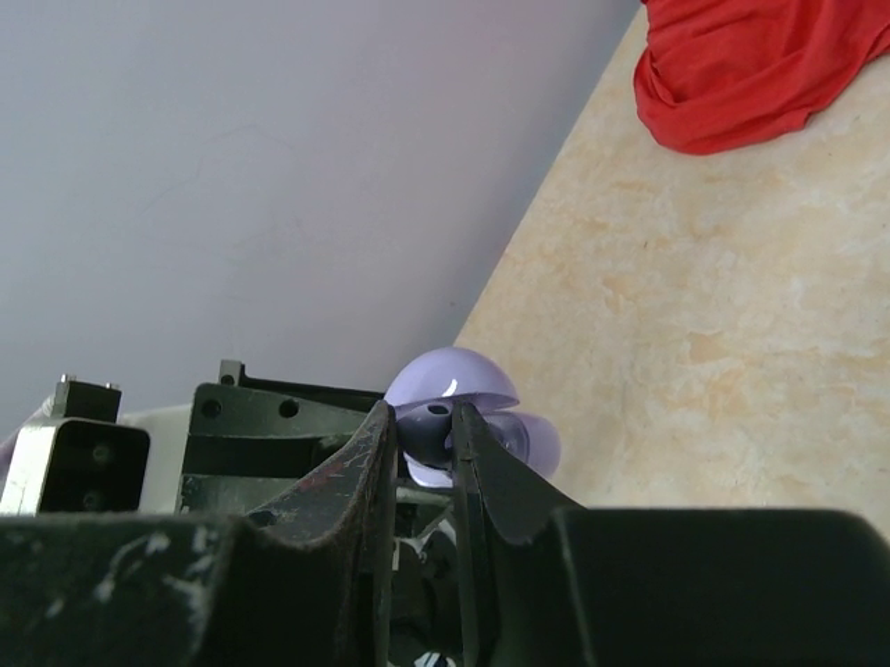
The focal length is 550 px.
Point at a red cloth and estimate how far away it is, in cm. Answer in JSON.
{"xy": [733, 72], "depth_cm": 48.6}
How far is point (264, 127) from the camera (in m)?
0.59
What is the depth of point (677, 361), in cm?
46.2
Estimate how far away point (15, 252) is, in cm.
52.7
